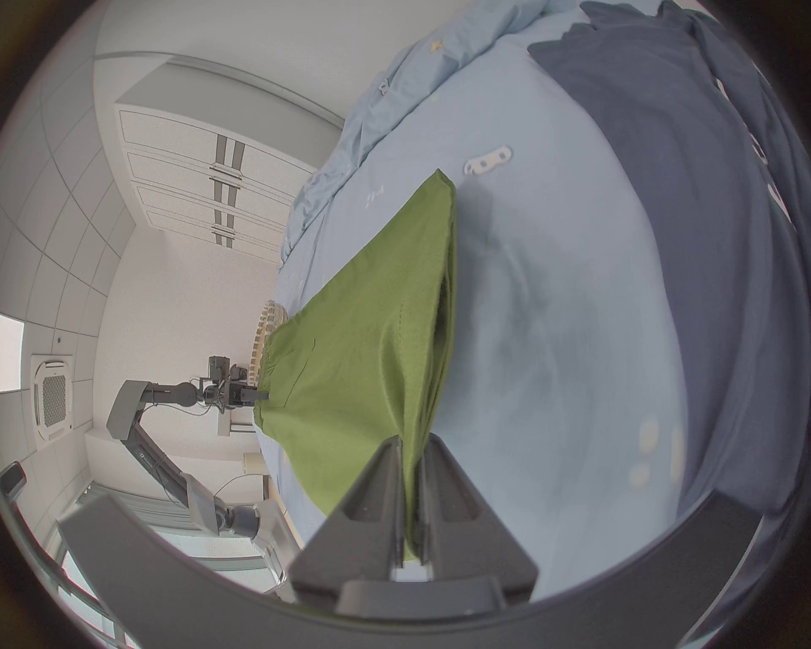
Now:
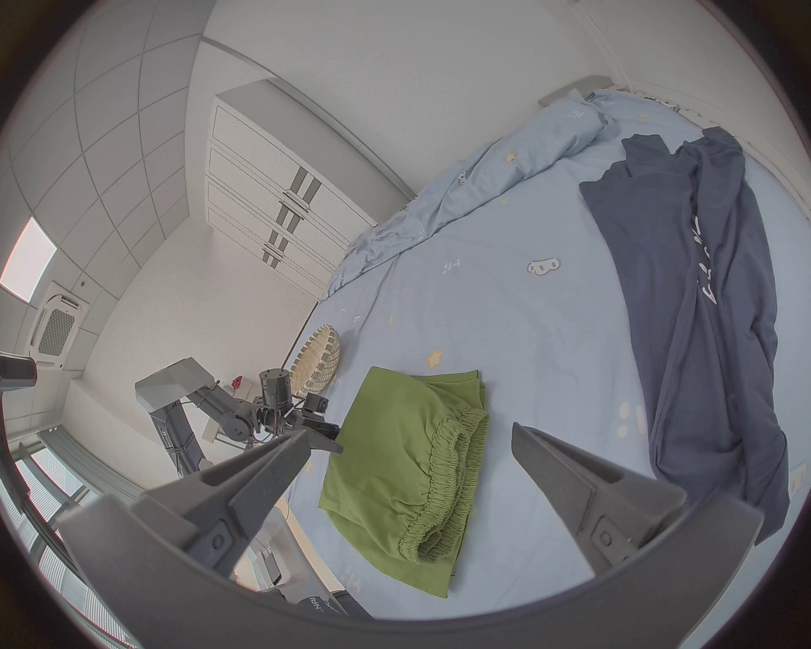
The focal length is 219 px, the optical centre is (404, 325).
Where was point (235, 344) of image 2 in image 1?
[219, 336]
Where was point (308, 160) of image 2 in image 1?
[224, 125]
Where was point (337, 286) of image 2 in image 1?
[287, 250]
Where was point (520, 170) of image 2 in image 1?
[450, 58]
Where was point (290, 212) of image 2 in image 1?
[225, 185]
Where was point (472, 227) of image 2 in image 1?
[399, 139]
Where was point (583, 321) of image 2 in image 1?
[561, 243]
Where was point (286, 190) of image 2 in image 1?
[212, 164]
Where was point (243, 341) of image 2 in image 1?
[225, 329]
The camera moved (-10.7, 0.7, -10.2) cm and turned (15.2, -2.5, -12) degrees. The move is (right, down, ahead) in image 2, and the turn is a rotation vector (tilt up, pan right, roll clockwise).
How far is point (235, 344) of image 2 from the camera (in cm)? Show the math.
In image 1: (219, 336)
Lens distortion: too large to triangulate
Depth ≈ 275.6 cm
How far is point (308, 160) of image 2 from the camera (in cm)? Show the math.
In image 1: (224, 125)
Lens distortion: too large to triangulate
Depth ≈ 111.9 cm
